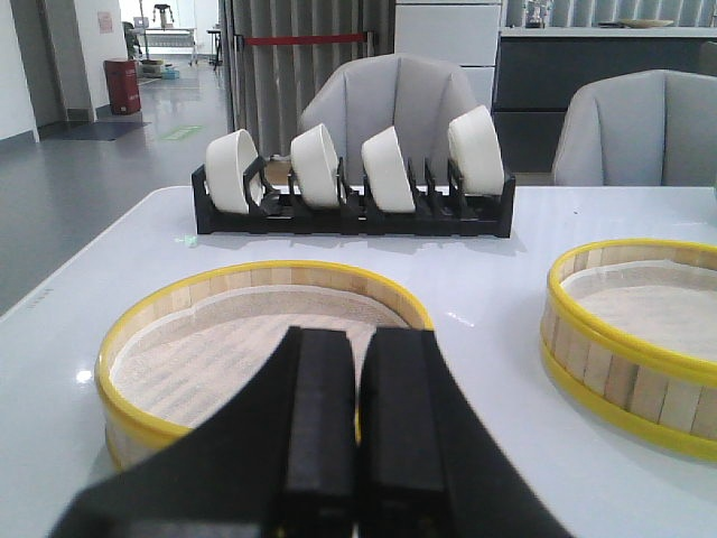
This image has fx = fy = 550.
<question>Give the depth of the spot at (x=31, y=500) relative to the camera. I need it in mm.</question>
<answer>Approx. 318 millimetres</answer>
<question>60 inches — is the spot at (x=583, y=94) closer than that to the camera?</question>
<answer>Yes</answer>
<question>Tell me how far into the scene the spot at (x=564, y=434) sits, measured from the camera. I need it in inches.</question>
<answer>Approx. 14.6 inches</answer>
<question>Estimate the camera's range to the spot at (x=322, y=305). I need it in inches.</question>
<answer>Approx. 18.4 inches</answer>
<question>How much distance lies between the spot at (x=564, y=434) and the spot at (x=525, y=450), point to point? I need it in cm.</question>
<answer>Approx. 3.3 centimetres</answer>
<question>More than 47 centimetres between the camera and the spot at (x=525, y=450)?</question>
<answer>No</answer>
